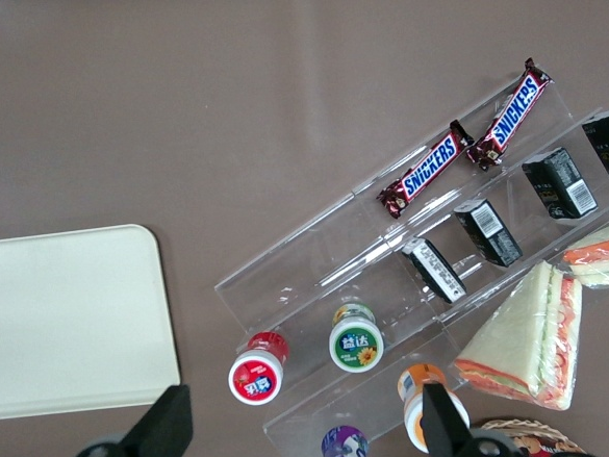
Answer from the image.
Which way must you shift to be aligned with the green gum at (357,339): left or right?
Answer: right
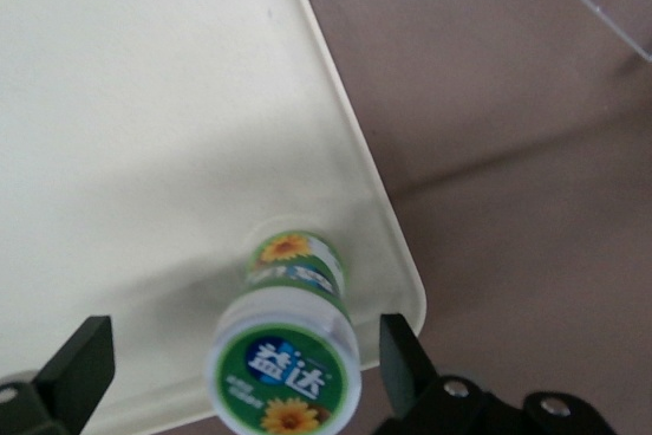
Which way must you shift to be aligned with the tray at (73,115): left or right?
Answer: left
